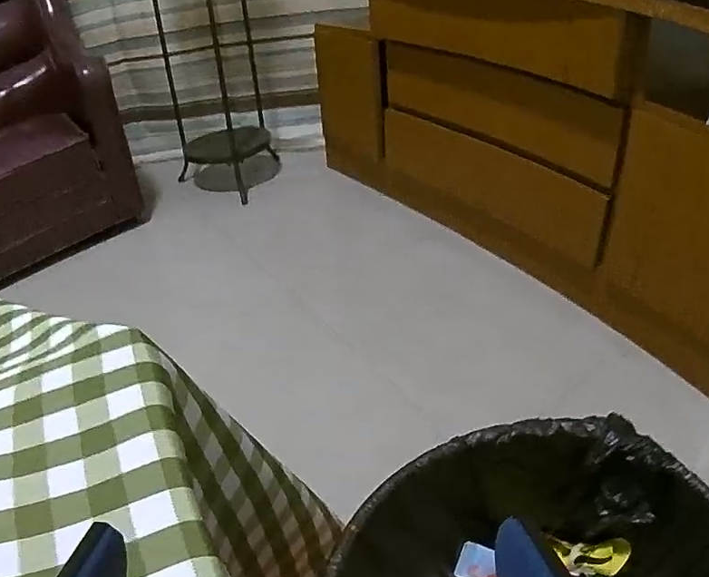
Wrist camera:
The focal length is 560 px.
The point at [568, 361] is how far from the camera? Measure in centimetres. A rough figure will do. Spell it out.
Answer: One hundred five centimetres.
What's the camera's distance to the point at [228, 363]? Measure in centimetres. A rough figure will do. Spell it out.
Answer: One hundred nine centimetres.
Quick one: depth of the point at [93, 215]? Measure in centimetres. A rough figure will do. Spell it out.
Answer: One hundred forty-eight centimetres.
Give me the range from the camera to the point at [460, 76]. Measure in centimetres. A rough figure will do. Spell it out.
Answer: One hundred seventeen centimetres.
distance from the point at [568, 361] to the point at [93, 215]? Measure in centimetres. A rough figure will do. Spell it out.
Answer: One hundred thirty centimetres.
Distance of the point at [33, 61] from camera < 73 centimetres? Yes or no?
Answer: No.
